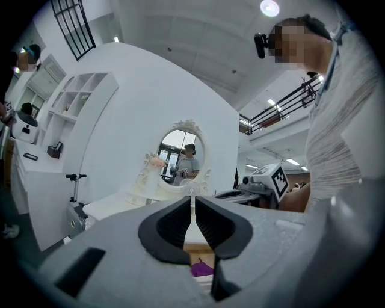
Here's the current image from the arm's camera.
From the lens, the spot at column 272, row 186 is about 13.5cm away.
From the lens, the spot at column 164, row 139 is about 86.1cm away.
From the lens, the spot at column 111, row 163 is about 68.8cm away.
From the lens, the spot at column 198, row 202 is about 9.5cm away.
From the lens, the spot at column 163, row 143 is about 85.8cm away.
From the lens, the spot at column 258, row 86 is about 283.4cm away.
